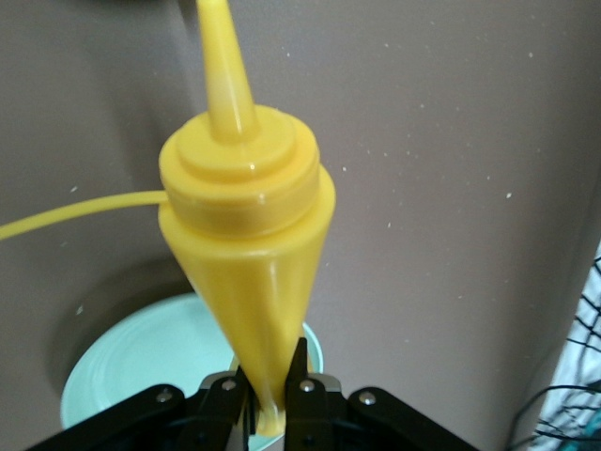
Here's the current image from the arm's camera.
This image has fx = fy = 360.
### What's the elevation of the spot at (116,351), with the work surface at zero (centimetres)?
1.7

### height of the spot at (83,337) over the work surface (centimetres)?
0.0

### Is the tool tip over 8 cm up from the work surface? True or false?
true

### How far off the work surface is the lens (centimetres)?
24.2

